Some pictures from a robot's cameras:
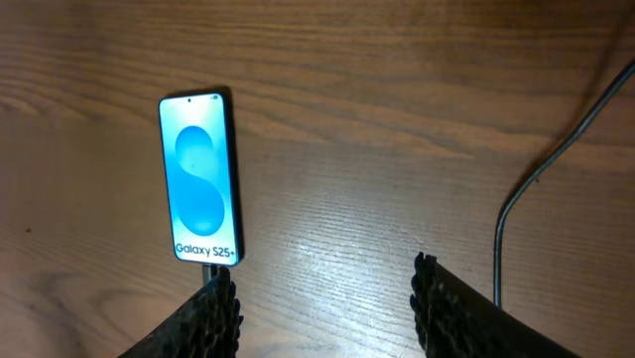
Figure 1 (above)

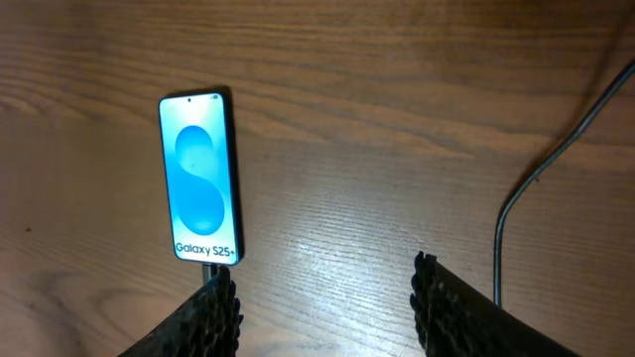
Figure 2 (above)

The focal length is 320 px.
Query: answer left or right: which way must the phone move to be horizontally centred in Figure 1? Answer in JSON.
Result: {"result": "right"}
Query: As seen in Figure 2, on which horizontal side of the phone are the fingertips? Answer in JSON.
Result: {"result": "right"}
